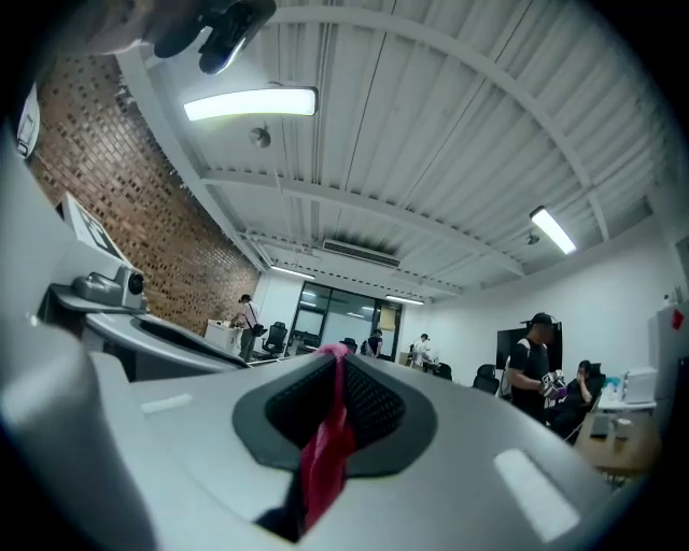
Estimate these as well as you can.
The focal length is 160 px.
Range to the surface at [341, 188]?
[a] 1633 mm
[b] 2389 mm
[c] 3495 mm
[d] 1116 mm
b

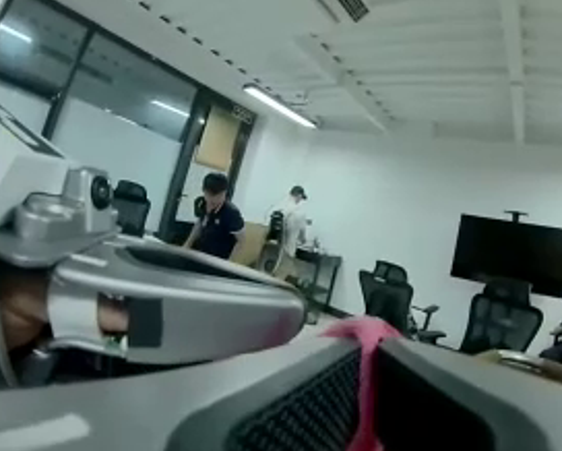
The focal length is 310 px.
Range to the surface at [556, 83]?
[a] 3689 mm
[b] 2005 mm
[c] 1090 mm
b

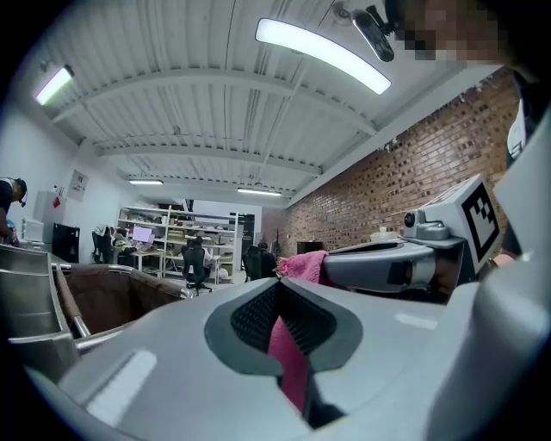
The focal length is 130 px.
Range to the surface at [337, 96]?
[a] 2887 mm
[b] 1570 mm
b

